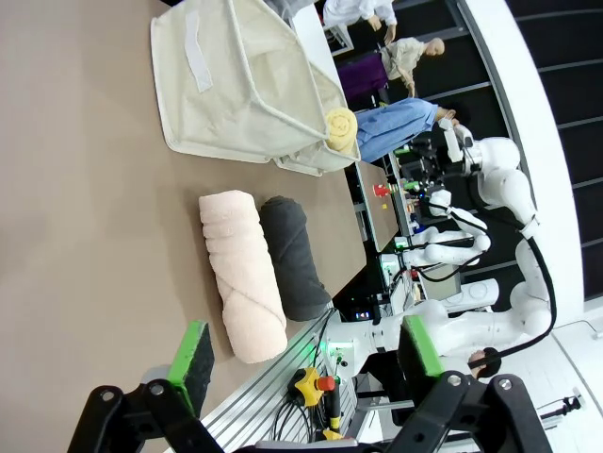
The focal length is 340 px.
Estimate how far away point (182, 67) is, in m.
0.382
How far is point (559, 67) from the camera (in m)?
2.972
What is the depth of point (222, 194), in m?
0.408
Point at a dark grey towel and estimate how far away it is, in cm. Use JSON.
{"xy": [304, 297], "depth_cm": 53.9}
